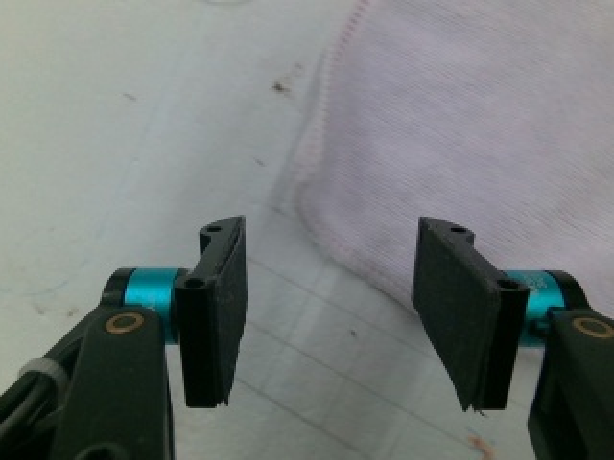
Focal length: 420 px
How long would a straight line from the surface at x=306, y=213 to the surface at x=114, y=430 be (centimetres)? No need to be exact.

Around 10 centimetres.

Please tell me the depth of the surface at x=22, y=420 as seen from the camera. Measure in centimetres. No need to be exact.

Roughly 6 centimetres.

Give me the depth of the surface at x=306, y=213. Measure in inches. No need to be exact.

The depth is 6 inches.

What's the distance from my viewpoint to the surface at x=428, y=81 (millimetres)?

Close to 136 millimetres.

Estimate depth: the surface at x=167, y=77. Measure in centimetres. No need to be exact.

About 15 centimetres.

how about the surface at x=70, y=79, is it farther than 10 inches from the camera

No

